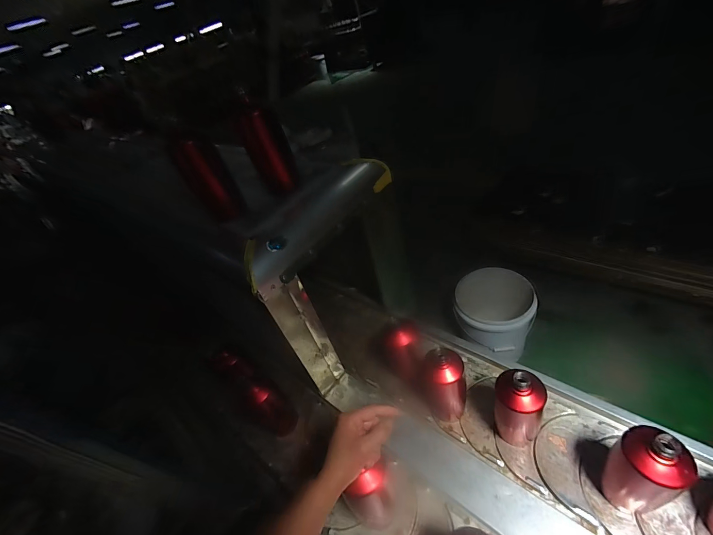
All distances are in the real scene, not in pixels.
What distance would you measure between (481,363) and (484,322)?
0.614 meters

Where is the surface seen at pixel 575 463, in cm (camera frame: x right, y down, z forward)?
(40.9, 36.7, 59.8)

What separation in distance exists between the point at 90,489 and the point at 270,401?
1.728 feet

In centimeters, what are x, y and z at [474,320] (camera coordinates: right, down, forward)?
(50.2, 22.7, 136.3)

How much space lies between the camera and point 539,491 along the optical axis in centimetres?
58.1

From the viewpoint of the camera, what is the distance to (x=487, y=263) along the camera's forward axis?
2.014 meters

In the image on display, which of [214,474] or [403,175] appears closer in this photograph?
[214,474]

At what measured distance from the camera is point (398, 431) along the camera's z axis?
70.0cm

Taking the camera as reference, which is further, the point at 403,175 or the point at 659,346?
the point at 403,175

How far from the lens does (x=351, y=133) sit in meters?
1.094

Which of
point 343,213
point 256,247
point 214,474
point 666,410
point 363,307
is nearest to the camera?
point 256,247

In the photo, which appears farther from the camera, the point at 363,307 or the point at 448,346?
the point at 363,307

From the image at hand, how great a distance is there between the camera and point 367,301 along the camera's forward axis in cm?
102.2

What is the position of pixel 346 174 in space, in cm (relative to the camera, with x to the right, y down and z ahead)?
(-2.2, -20.4, 70.3)

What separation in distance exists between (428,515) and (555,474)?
246 millimetres

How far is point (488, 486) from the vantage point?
0.603 m

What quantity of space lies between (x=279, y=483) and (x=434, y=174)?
73.95 inches

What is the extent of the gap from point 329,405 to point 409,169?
1617 mm

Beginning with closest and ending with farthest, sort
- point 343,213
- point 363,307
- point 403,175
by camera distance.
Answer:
point 343,213, point 363,307, point 403,175

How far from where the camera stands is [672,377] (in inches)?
52.01

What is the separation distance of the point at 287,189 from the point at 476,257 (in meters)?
1.622

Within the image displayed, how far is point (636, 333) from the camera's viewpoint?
1.467m

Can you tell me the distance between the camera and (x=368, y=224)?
0.733m
